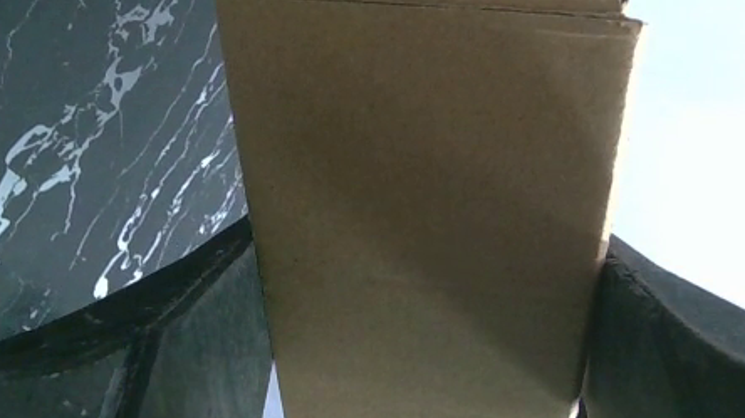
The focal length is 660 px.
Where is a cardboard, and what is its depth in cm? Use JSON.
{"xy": [428, 46], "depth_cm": 9.3}
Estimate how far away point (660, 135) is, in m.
0.844
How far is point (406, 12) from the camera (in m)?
0.091
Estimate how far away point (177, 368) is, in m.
0.084
